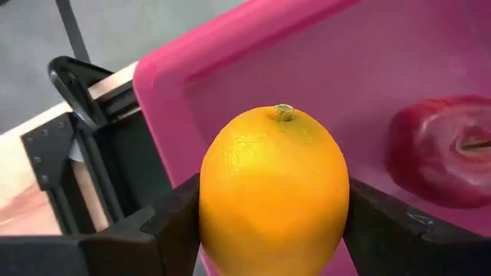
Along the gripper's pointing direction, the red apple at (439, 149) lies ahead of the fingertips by 26 mm.
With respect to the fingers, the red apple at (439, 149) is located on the right.
